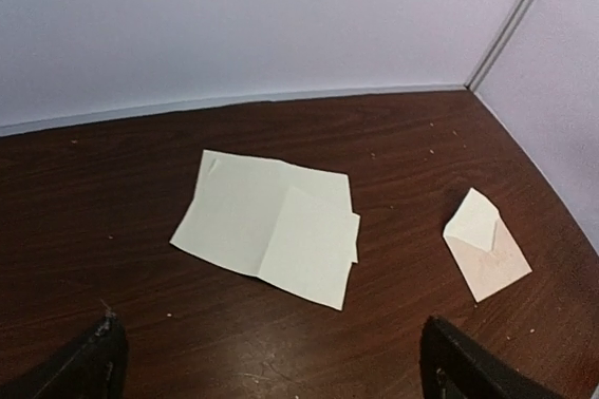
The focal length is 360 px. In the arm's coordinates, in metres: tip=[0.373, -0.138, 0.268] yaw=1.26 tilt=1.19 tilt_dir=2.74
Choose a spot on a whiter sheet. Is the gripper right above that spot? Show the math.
Whiter sheet: pixel (306, 261)
Going straight down, the gripper lands: below the picture
Gap right in the picture: about 0.097 m
Gap up in the picture: about 0.162 m
Picture right, in the arm's axes = (cos(yaw), sin(yaw)) = (cos(1.26), sin(1.26)) = (0.306, 0.952)
Picture up, in the arm's axes = (-sin(yaw), cos(yaw)) = (-0.952, 0.306)
Move = gap right * picture right + gap up * picture up = 0.097 * (0.306, 0.952) + 0.162 * (-0.952, 0.306) = (-0.125, 0.142) m
New position = tip + move = (0.373, -0.138) + (-0.125, 0.142) = (0.248, 0.004) m
Distance to move = sqrt((-0.125)^2 + 0.142^2) = 0.189 m
Lined up (within 0.02 m)? 0.189 >= 0.02, so no
